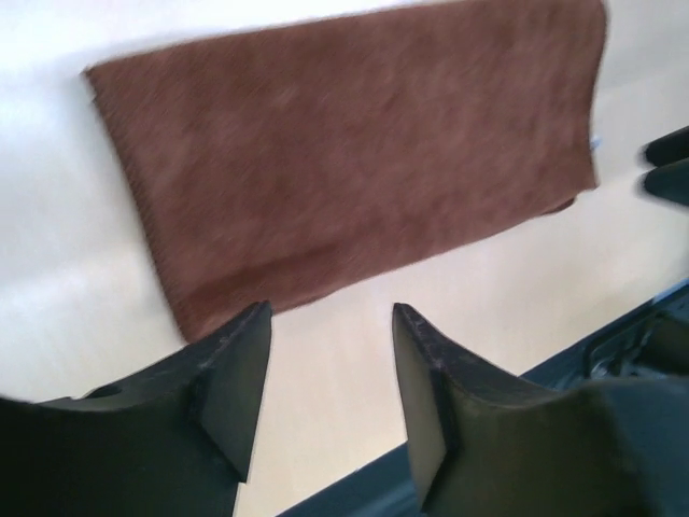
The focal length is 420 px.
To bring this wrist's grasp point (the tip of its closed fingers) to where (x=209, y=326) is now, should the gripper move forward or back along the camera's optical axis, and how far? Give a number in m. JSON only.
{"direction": "forward", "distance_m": 0.086}

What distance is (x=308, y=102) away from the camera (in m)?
0.216

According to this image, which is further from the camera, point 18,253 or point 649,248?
point 649,248

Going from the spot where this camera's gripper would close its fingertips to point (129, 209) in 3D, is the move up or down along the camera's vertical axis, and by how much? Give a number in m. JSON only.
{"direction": "up", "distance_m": 0.043}

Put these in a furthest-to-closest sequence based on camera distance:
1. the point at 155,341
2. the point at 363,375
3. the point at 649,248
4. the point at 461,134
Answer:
the point at 649,248, the point at 363,375, the point at 461,134, the point at 155,341

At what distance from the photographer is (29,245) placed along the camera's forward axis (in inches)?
7.53

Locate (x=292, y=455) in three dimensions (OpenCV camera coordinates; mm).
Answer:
(-40, 138, 304)

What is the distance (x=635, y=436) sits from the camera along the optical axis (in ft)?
0.101

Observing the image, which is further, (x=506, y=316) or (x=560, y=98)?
(x=506, y=316)

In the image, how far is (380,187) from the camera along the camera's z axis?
9.92 inches

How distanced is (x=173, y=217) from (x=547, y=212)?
27.4 centimetres

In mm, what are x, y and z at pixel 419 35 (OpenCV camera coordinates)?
(40, -127, 232)

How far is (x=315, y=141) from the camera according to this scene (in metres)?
0.224

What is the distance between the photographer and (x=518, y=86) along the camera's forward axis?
0.891 ft

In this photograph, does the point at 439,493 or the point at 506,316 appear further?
the point at 506,316

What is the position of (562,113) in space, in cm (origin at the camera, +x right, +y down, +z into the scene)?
(15.3, -10.7, 29.7)

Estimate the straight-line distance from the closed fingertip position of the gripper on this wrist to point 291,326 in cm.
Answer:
12.5

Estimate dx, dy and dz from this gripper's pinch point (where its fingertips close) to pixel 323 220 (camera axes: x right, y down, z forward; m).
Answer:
(-0.008, -0.042, 0.093)

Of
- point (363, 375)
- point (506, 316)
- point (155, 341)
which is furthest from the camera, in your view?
point (506, 316)

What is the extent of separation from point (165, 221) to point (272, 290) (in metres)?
0.070

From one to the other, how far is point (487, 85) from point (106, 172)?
0.725 feet

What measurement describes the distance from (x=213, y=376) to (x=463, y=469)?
0.050 metres

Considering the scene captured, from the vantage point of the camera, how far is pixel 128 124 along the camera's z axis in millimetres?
190

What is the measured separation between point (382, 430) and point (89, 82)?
29.9cm

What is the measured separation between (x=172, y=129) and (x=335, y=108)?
0.271ft

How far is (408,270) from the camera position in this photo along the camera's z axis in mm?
295

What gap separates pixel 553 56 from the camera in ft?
0.905
